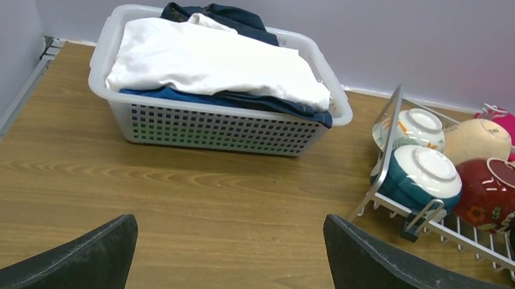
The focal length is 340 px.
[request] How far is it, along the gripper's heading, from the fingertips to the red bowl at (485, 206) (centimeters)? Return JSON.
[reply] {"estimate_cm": 17.6}
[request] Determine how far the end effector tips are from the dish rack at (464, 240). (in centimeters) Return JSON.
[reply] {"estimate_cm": 37.7}
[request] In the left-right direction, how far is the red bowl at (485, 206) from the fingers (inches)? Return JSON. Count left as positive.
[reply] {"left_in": -13.0}
